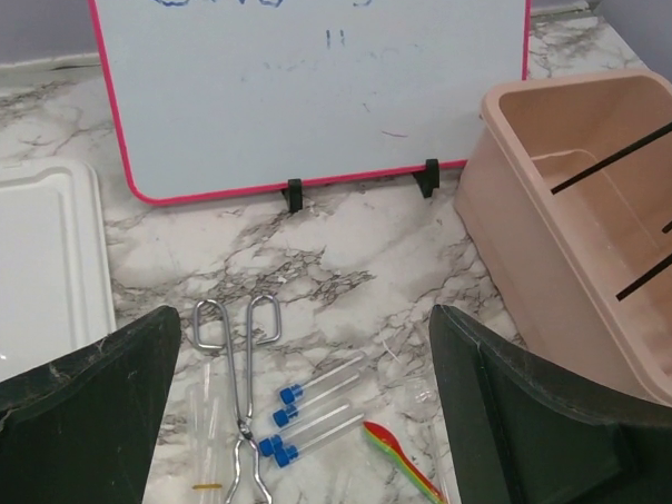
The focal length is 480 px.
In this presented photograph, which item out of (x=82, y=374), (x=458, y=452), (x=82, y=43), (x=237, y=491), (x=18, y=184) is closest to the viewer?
(x=82, y=374)

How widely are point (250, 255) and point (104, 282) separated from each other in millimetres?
132

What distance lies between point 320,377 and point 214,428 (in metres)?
0.097

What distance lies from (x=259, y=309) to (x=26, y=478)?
37.2 centimetres

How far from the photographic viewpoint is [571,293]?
370 mm

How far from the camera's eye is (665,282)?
497mm

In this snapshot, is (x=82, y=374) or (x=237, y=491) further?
(x=237, y=491)

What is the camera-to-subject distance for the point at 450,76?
49.4 centimetres

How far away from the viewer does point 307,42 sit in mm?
447

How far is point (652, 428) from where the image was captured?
5.1 centimetres

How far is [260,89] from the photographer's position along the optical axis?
0.448 metres

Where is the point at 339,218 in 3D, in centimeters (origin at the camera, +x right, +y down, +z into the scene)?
(0.4, -3.5, 50.4)

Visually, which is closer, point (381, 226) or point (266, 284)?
point (266, 284)

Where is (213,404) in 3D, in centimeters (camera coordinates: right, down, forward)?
(-10.0, 12.4, 38.9)

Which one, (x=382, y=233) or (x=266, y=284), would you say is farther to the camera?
(x=382, y=233)

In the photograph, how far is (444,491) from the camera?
39.0 cm

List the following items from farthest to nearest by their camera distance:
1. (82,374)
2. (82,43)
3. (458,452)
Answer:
(82,43)
(458,452)
(82,374)

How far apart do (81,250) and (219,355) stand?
15.5 cm

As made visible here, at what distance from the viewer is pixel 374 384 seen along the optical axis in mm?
426

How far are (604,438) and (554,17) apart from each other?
0.857 m

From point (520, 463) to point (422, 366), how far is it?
36.6 cm

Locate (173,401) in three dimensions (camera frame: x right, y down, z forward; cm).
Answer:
(-13.3, 12.2, 39.0)

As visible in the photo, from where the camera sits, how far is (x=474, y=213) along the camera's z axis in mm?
491
